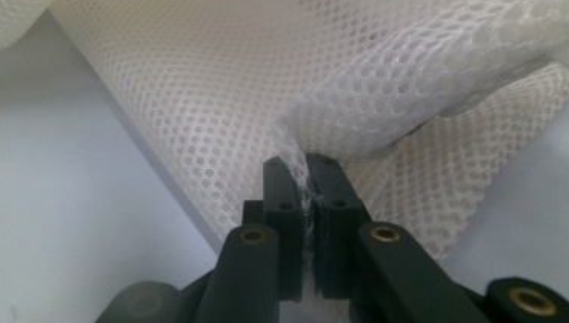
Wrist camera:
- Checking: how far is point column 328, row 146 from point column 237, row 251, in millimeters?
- Roughly 58 mm.
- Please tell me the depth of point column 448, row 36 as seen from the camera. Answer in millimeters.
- That's 86 mm.
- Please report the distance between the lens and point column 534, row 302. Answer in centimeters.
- Maybe 5.6 cm.
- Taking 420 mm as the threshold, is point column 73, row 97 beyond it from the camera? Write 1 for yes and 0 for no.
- 0
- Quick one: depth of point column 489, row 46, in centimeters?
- I'd say 8.3 cm.
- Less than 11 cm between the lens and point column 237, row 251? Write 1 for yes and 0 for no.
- 1
